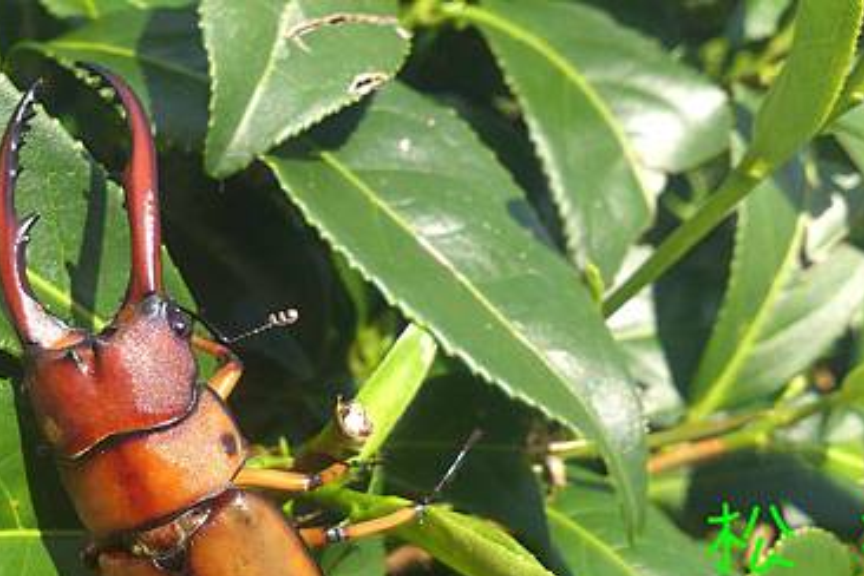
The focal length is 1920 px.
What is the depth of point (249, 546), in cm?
18.6
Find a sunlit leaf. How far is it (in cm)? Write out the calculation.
Position in the image: (466, 265)
Edge pixels: (334, 123), (640, 520)
Span in pixels = sqrt((640 - 334)**2 + (520 - 123)**2) = 501 px
Real span ~ 5.3 cm
Distance from the camera = focal length * real span / span in pixels = 1920 * 5.3 / 501 = 20.3 cm
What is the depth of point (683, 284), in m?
0.26
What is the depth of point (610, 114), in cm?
23.1
